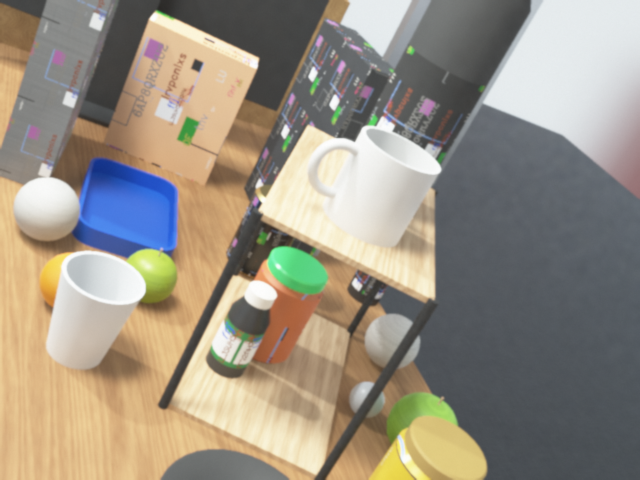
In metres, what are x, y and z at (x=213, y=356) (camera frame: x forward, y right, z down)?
(0.827, -0.113, 0.123)

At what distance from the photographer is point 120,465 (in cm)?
67.4

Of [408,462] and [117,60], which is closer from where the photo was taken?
[408,462]

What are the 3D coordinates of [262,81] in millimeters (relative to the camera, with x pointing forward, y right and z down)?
(1315, -97, -266)

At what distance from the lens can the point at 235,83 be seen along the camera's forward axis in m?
1.14

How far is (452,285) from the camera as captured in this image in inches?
116.55

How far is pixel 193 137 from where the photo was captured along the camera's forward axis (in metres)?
1.18

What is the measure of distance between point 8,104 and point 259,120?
0.53m

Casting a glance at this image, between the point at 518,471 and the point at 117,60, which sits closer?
the point at 117,60

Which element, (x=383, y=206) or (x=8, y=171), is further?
(x=8, y=171)

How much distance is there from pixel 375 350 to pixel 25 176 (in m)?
0.49

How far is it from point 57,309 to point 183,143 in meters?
0.50

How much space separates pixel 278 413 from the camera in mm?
820

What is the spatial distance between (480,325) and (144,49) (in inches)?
76.37

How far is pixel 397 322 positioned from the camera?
0.97m

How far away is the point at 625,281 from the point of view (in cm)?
401.3

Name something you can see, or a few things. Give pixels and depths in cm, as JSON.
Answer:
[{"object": "tray", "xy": [126, 210], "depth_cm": 103.6}, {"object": "jar", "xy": [290, 301], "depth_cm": 83.8}]

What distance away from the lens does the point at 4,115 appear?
1.11 meters
